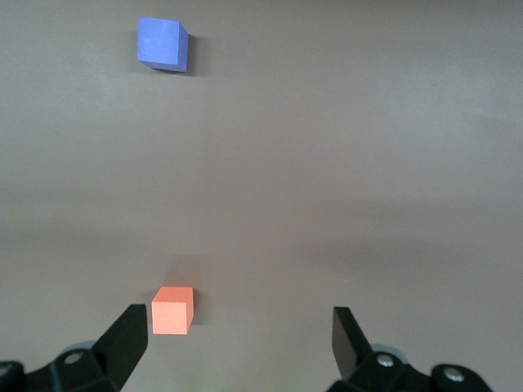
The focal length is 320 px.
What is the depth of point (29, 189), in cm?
55.8
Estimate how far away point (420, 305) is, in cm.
62.2
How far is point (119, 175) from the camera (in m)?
0.557
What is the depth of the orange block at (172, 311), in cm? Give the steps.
Physical span ≈ 8.2 cm
Edge pixels: (172, 287), (172, 333)
Span in pixels = 333 - 287 = 46 px
Depth = focal length · physical span / span in pixels = 320 · 8.2 / 46 = 57.0 cm
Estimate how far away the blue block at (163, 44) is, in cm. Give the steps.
Physical span ≈ 7.5 cm
Edge pixels: (138, 43), (187, 45)
Span in pixels = √((187 - 138)² + (45 - 43)²) = 49 px
Depth = focal length · physical span / span in pixels = 320 · 7.5 / 49 = 49.0 cm
